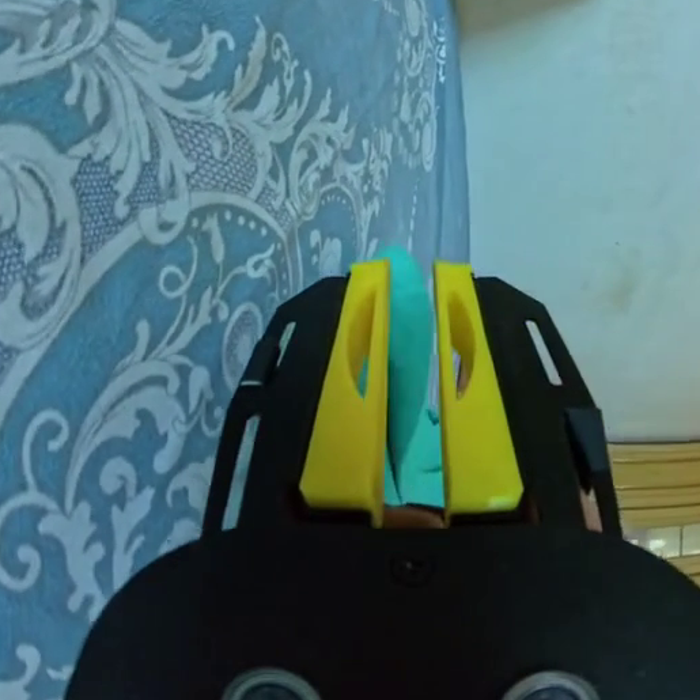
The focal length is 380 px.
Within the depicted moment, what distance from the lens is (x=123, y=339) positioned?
106mm

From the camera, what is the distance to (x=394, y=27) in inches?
10.68

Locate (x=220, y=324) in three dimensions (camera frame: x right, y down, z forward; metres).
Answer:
(-0.052, -0.009, 0.149)

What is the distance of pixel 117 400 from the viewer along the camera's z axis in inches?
4.19

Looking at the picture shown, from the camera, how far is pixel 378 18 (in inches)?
9.17

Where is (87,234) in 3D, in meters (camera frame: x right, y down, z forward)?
(-0.073, -0.027, 0.089)

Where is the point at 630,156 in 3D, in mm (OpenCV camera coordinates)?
(638, -423, 637)

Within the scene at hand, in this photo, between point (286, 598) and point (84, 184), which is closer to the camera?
point (286, 598)

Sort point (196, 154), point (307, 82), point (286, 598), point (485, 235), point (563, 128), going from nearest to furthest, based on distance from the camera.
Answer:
point (286, 598), point (196, 154), point (307, 82), point (563, 128), point (485, 235)

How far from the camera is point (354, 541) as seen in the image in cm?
5.7

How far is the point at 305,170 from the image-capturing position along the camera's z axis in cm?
19.0

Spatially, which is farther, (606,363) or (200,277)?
(606,363)

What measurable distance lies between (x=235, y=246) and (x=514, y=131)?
2.639 feet

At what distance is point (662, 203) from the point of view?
0.693 metres

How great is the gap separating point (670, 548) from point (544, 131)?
6.626ft

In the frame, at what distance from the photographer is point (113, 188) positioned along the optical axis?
9.2 centimetres

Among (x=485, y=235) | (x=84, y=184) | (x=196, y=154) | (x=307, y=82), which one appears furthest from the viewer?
(x=485, y=235)

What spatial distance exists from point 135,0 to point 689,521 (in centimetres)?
239.1

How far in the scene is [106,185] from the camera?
3.54 inches

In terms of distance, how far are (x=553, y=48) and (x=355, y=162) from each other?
2.130ft

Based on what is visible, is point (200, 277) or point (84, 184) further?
point (200, 277)

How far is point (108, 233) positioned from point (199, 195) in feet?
0.135

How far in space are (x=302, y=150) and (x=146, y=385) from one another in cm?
14.0
